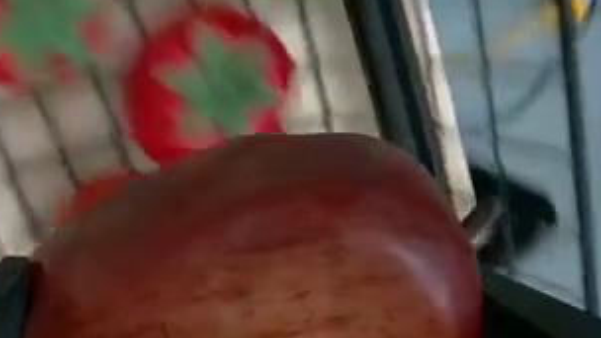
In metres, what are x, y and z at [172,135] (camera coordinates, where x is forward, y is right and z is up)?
(0.241, -0.049, 0.013)

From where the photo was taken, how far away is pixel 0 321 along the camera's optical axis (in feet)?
0.271

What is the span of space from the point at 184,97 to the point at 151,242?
15.5 centimetres

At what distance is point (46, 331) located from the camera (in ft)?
0.301

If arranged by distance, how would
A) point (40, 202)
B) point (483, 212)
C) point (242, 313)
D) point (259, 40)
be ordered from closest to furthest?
1. point (242, 313)
2. point (259, 40)
3. point (40, 202)
4. point (483, 212)

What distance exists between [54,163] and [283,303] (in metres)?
0.222

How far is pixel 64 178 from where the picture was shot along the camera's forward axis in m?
0.282

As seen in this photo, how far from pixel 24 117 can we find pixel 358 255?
225 mm

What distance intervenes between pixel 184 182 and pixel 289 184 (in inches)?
0.62

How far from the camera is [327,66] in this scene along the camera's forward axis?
1.058ft

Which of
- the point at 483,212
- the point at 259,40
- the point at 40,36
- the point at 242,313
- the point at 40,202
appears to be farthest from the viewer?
the point at 483,212

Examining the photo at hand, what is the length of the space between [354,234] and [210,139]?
0.535ft

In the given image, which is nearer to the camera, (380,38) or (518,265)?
(380,38)

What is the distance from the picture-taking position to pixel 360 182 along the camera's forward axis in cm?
9.3

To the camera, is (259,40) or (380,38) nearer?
(259,40)

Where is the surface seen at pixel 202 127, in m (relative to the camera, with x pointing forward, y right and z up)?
(0.242, -0.038, 0.016)

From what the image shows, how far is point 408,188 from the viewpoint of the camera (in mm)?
95

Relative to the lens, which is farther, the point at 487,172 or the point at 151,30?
the point at 487,172

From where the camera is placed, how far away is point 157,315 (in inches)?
3.37

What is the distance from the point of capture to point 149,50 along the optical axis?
233 mm

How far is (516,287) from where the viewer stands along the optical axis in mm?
103

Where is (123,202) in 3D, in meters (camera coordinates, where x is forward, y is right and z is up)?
(0.097, -0.027, -0.005)
